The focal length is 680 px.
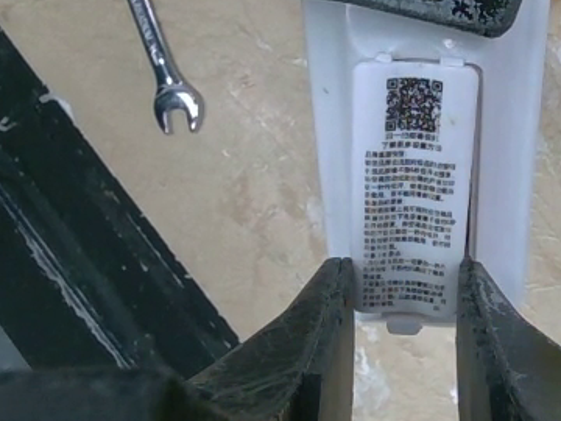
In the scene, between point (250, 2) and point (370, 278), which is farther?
point (250, 2)

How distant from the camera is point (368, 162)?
14.1 cm

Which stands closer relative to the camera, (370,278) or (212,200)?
(370,278)

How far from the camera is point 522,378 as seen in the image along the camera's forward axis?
79 millimetres

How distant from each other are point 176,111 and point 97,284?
0.102m

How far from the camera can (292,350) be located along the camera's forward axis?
94 mm

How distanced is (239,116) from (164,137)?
0.042 metres

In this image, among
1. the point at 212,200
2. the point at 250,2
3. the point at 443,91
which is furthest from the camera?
the point at 212,200

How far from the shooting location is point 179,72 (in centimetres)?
34.3

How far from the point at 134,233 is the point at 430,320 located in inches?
9.55

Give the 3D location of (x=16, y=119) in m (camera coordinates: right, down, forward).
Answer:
(-0.135, -0.049, 0.385)

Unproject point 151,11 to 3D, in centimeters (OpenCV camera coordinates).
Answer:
(-6.1, -9.7, 34.2)

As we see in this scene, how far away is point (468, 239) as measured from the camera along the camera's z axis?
144 millimetres

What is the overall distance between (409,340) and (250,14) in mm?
172

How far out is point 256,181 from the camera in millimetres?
337

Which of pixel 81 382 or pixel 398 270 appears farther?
pixel 398 270

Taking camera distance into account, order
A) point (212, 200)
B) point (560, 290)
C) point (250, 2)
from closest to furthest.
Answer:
point (560, 290) < point (250, 2) < point (212, 200)

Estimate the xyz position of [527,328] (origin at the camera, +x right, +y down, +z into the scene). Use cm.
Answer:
(3.6, 1.8, 9.7)

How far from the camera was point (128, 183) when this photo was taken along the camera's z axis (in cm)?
36.3

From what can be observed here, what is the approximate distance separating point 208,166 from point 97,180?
0.209 feet

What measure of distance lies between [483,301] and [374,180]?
0.041 metres

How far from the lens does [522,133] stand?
0.443 feet

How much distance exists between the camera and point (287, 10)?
31.7cm
